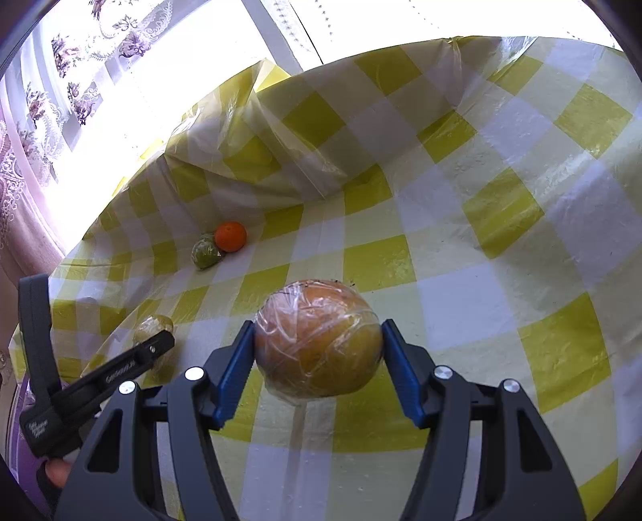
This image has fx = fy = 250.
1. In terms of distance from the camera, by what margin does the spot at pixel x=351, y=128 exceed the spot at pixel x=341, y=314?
153 millimetres
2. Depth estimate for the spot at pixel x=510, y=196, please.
135 millimetres
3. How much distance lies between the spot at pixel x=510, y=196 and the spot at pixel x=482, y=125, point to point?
85 millimetres
